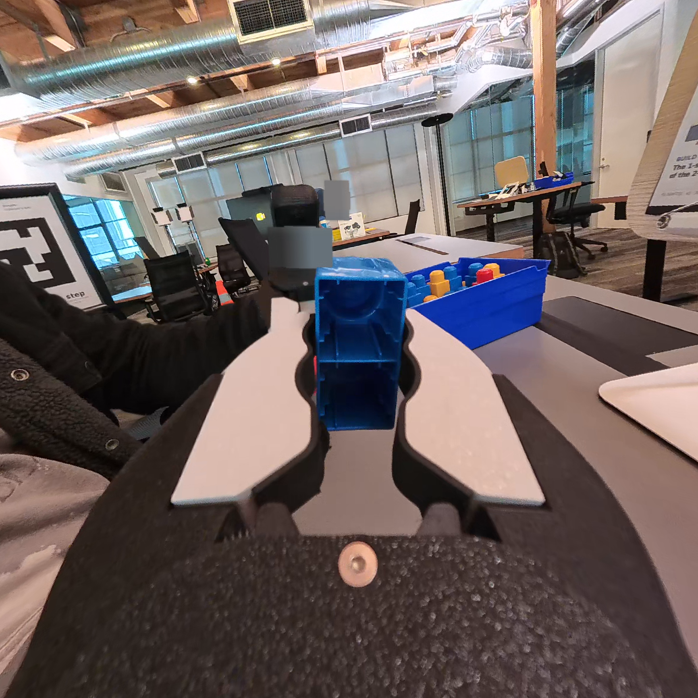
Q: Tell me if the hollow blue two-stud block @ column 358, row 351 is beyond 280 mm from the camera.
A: nope
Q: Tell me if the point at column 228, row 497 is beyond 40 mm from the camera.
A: yep
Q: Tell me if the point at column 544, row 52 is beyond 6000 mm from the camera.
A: nope
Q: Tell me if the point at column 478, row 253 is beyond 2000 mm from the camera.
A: nope
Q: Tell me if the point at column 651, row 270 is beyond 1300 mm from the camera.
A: yep
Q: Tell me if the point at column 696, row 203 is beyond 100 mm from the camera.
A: yep
